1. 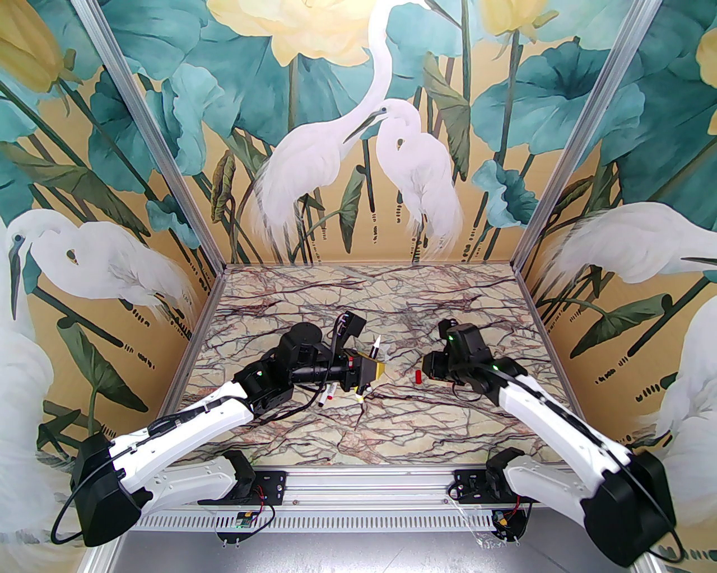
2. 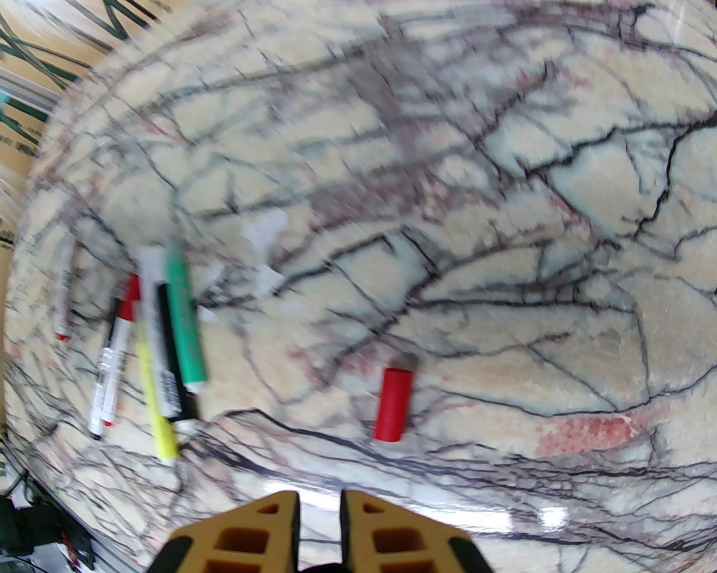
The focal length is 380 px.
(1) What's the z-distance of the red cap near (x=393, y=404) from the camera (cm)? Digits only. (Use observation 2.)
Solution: 18.4
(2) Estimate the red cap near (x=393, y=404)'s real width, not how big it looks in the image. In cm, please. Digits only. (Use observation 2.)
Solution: 1.6
